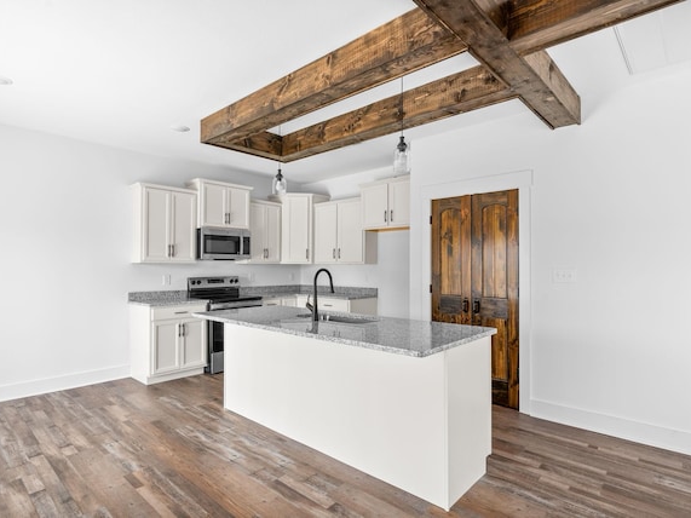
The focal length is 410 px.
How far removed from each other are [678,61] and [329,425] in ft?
10.9

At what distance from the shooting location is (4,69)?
9.16ft

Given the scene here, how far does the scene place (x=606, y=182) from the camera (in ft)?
10.3

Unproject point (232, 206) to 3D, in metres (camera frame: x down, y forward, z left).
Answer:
(-0.69, 5.28, 1.46)

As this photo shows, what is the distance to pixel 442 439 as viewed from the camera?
2.13m

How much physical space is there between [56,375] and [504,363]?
14.6 feet

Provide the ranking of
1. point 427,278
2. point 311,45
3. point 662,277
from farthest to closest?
point 427,278 > point 662,277 > point 311,45

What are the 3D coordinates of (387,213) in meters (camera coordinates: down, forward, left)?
(-0.56, 4.98, -0.52)

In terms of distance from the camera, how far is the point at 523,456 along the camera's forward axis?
2721 mm

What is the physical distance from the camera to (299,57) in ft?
8.62

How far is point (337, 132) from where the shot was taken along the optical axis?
12.0 ft

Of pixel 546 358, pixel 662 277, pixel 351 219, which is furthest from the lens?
pixel 351 219

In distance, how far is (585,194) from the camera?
3.25 metres

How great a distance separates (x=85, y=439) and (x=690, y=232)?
4557 millimetres

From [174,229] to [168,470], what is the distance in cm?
294

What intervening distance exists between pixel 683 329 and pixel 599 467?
44.9 inches

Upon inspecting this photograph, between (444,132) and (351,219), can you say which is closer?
(444,132)

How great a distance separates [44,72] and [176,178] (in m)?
2.37

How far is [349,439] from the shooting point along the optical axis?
8.45 feet

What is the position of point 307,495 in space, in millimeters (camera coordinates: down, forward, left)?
(1315, 2260, 208)

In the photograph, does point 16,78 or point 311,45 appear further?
point 16,78

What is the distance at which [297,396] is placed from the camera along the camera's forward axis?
9.55ft

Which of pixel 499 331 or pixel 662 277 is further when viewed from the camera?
pixel 499 331
